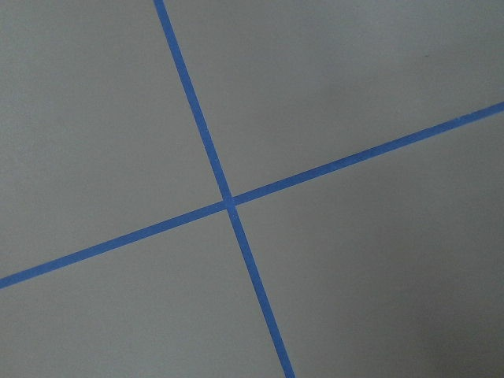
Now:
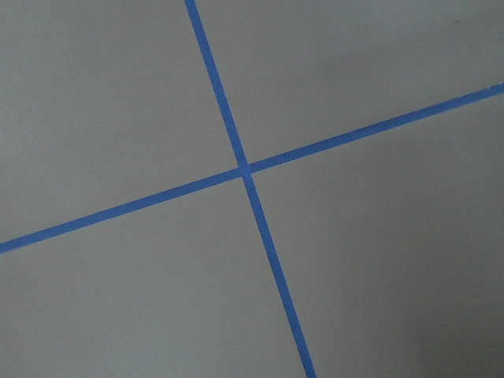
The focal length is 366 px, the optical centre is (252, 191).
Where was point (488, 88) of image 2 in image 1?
[458, 118]
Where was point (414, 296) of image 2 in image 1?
[396, 319]
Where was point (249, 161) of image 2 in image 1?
[233, 194]
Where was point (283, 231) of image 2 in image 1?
[268, 260]
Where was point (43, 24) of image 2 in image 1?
[33, 69]
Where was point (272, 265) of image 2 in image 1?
[258, 294]
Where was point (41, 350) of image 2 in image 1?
out of view
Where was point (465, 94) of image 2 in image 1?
[437, 124]
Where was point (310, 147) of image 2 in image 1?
[291, 179]
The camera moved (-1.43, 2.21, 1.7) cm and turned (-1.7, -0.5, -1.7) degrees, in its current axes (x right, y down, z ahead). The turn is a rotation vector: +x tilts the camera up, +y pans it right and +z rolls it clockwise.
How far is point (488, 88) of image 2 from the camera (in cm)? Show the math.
Match in image 1: (458, 118)
Lens distortion: small
Without the rotation = (458, 118) rotated by (1.7, 0.5, 1.7) degrees = (466, 113)
Shift in y = 113 − 88 = 25 px
Pixels from centre = 113 − 191 = -78 px
Depth = (focal length × move down − pixels from centre × move ahead) / shift = (366 × 2.21 − (-78) × 1.7) / 25 = (808.86 − (-132.6)) / 25 = 941.46 / 25 = 37.7 cm
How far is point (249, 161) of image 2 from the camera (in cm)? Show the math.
Match in image 1: (233, 194)
Lens distortion: small
Without the rotation = (233, 194) rotated by (1.7, 0.5, 1.7) degrees = (236, 183)
Shift in y = 183 − 161 = 22 px
Pixels from centre = 183 − 191 = -8 px
Depth = (focal length × move down − pixels from centre × move ahead) / shift = (366 × 2.21 − (-8) × 1.7) / 22 = (808.86 − (-13.6)) / 22 = 822.46 / 22 = 37.4 cm
